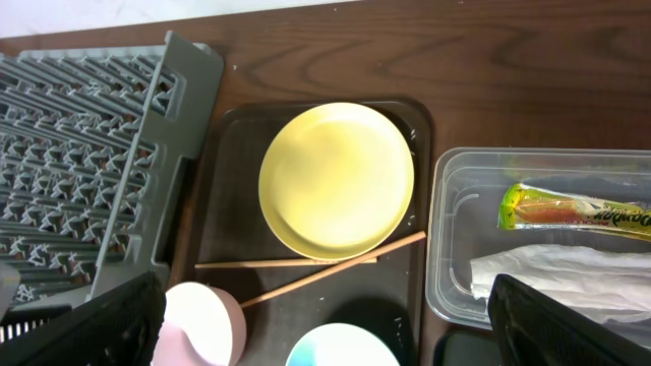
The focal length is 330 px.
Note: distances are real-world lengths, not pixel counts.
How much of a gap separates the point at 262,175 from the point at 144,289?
0.328m

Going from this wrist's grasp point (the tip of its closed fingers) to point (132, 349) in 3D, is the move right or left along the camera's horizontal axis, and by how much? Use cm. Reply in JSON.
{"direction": "left", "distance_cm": 4.7}

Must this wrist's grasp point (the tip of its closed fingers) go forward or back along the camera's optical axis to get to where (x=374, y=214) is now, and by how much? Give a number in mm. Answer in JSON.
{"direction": "forward", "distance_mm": 274}

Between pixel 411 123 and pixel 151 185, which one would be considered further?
pixel 151 185

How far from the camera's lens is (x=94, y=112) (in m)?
0.542

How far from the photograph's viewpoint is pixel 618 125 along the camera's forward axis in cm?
31.3

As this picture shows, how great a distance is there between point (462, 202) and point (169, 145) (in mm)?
362

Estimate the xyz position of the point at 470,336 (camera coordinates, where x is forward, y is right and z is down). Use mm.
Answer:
(314, 142, 148)

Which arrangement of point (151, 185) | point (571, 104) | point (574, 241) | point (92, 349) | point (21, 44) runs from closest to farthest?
1. point (92, 349)
2. point (574, 241)
3. point (571, 104)
4. point (151, 185)
5. point (21, 44)

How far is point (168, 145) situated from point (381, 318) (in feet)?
1.098

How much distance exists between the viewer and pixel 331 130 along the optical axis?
0.411 metres

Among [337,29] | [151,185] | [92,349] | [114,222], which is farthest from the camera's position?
[337,29]

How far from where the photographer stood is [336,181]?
396 mm

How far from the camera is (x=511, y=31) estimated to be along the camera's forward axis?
368 millimetres

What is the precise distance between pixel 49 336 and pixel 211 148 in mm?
430

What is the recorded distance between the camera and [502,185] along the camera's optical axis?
323mm

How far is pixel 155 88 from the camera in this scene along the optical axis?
0.401 meters

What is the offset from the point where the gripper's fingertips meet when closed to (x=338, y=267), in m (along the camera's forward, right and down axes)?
(0.275, 0.018, 0.062)

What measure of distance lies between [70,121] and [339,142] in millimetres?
485

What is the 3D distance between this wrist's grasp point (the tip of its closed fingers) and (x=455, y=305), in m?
0.273

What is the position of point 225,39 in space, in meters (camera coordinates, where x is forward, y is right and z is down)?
(0.516, -0.153, -0.224)

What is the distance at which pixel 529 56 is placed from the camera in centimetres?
35.6

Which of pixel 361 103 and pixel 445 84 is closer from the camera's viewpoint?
pixel 445 84

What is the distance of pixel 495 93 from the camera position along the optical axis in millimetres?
359

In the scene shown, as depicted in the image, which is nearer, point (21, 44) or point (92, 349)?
point (92, 349)

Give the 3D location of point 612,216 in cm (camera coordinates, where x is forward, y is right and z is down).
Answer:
(28.0, 24.8, 2.9)

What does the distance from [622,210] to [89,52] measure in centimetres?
72.9
